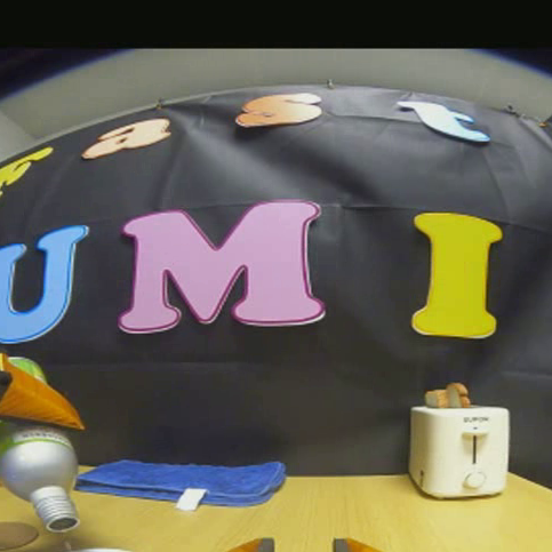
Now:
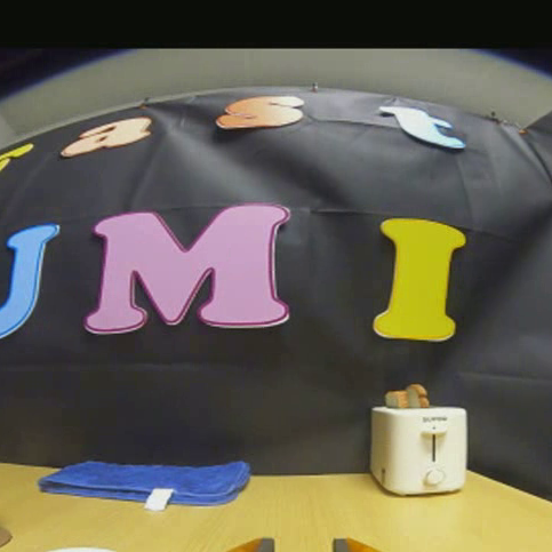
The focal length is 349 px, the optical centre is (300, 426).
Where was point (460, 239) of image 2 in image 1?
[496, 233]
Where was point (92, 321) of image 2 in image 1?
[125, 321]
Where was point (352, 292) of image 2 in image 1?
[388, 288]
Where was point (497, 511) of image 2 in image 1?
[536, 517]
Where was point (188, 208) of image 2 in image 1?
[216, 206]
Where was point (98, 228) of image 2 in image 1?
[128, 228]
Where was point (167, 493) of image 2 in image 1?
[199, 493]
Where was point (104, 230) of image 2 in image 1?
[133, 230]
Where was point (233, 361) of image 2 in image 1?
[270, 360]
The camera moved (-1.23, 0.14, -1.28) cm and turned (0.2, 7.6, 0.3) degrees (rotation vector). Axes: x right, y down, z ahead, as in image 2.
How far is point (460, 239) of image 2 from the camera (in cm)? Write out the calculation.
Same point in image 1: (496, 233)
Lens distortion: too large to triangulate
Depth ≈ 51.2 cm
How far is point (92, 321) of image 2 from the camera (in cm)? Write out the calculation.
Same point in image 1: (125, 321)
Lens distortion: too large to triangulate
Depth ≈ 50.0 cm
